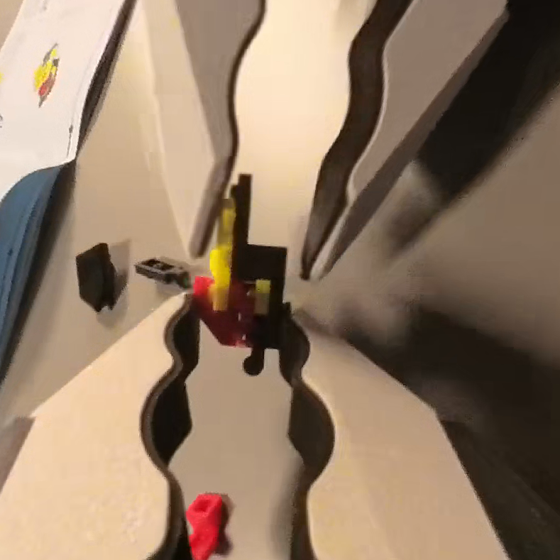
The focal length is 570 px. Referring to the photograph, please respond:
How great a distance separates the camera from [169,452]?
10.4 centimetres

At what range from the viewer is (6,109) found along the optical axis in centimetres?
29.1

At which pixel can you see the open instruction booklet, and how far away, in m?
(4, 216), 0.237 m

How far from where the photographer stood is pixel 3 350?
0.757 ft

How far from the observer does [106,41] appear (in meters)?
0.26

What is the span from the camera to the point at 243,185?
0.457 feet

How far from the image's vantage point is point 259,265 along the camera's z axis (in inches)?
5.38

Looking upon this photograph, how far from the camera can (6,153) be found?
28.3 cm

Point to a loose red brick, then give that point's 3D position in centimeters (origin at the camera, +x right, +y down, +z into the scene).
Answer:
[207, 525], at (-2.0, 6.6, 14.3)
